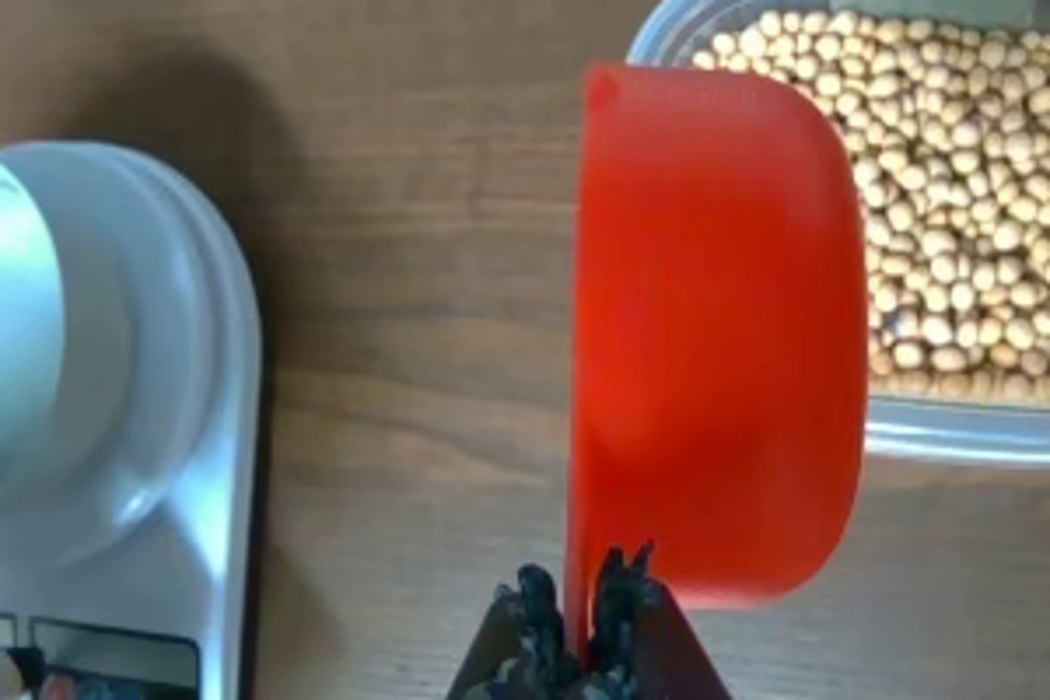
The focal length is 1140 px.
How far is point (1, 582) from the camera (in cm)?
38.1
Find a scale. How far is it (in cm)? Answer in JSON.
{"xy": [96, 568], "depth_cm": 36.9}
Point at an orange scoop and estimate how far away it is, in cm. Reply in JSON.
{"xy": [719, 229], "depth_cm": 11.1}
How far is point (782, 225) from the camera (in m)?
0.112
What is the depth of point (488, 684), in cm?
8.1
